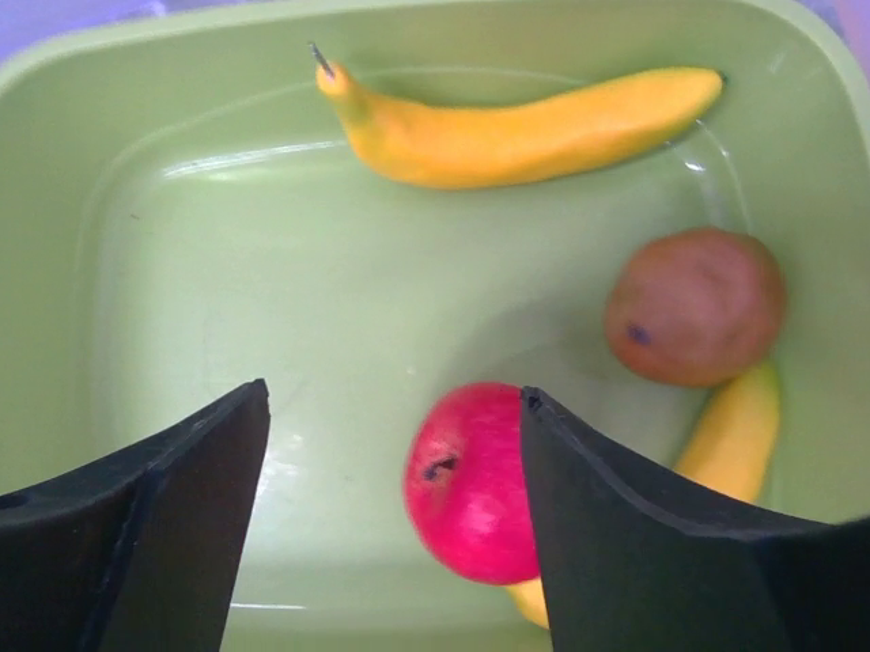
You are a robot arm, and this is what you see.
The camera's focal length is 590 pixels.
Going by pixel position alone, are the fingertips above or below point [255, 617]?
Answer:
above
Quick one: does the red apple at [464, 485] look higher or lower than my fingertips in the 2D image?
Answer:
lower
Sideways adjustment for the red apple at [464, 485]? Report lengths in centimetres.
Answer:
2.4 centimetres right
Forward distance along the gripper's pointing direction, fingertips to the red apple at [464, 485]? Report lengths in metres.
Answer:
0.010 metres
